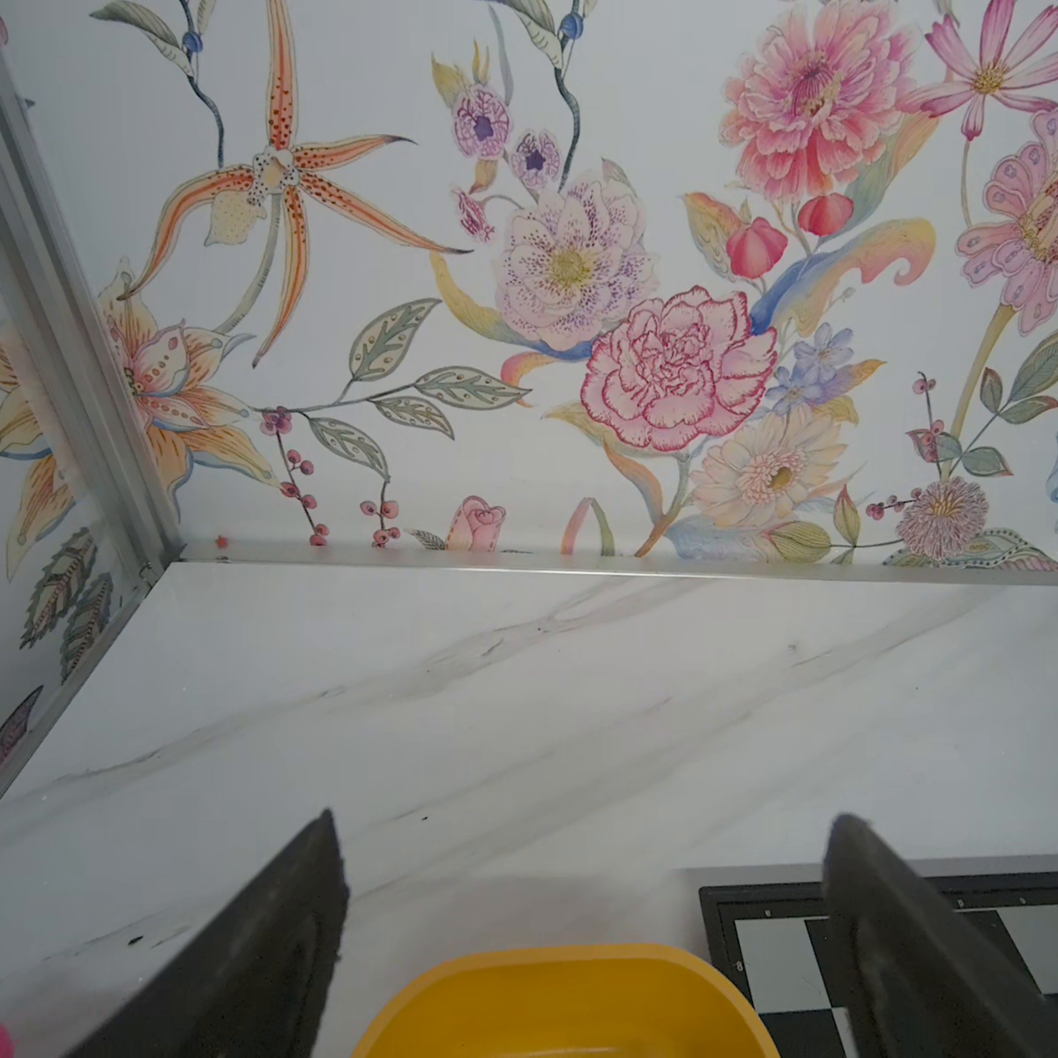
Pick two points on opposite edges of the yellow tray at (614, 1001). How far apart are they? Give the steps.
Physical size: about 13.7 cm
Edge pixels: (391, 1001), (746, 1001)
Size in the image = 746 - 391 = 355 px
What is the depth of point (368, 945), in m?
0.295
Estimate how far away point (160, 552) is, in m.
0.510
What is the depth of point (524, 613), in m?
0.480
